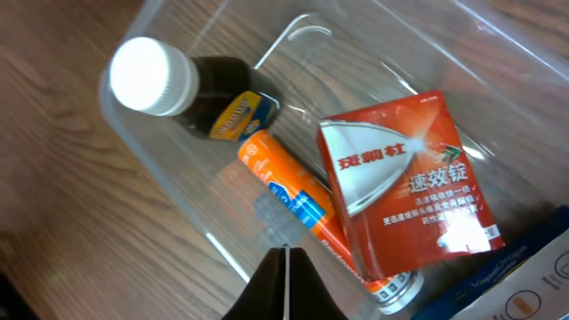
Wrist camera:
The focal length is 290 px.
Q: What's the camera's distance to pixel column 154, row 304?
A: 25.6 cm
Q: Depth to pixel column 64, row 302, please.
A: 29.0 cm
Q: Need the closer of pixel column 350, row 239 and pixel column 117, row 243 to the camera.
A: Pixel column 350, row 239
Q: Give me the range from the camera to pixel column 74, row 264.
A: 28.5 cm
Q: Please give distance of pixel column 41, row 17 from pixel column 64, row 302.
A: 29.0 cm
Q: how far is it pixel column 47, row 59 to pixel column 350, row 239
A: 33.8 cm
